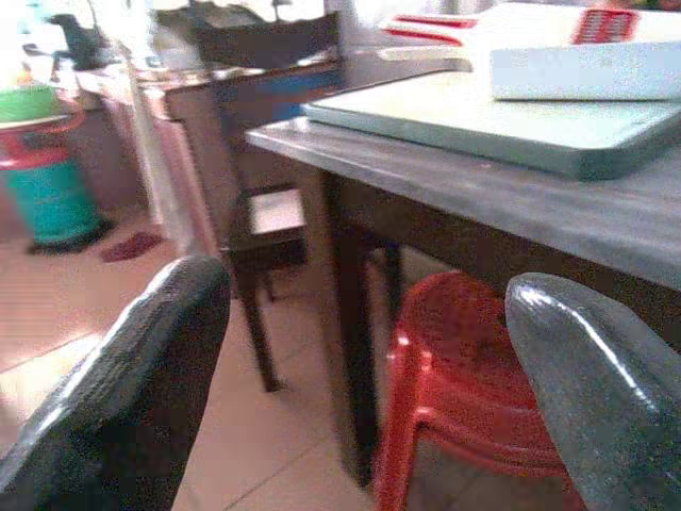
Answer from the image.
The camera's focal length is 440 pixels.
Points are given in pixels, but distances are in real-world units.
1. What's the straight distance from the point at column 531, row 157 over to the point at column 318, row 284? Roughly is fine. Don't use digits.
thirty-eight centimetres
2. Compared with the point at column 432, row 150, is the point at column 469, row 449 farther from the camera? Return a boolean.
true
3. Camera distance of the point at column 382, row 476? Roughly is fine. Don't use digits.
sixty-eight centimetres
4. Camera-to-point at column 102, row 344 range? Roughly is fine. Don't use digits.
seven centimetres
